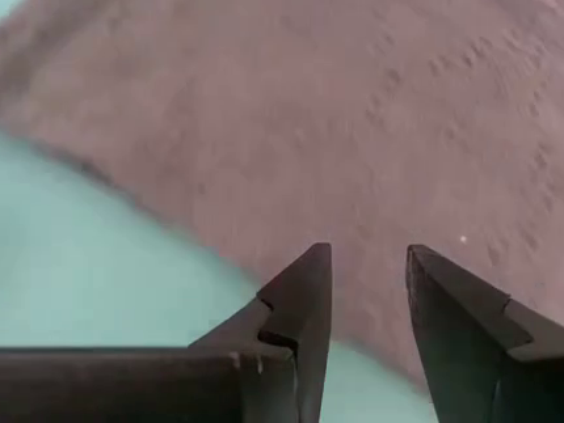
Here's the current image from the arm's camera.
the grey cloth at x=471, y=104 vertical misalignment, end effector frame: 0.03 meters up.
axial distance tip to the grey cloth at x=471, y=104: 0.09 meters.
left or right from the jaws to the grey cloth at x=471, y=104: Right.
